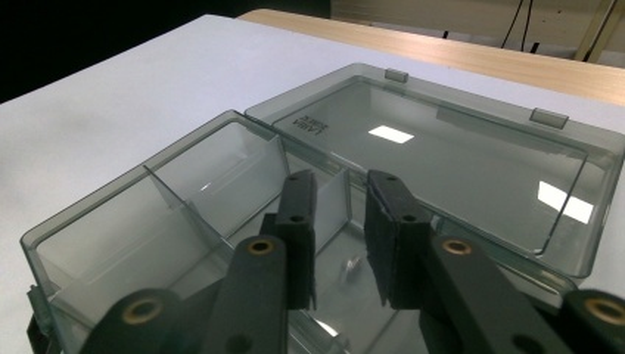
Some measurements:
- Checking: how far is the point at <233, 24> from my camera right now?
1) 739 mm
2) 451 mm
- 2)
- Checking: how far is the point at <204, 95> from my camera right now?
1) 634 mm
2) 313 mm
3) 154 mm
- 2)
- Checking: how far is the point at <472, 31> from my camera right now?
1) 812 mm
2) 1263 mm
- 2)
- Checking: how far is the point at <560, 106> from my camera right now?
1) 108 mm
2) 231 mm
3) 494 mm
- 2)
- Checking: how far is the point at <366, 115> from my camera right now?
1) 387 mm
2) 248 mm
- 2)
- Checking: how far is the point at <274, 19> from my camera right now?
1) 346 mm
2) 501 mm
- 2)
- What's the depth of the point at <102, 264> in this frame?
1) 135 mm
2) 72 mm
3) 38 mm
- 1)
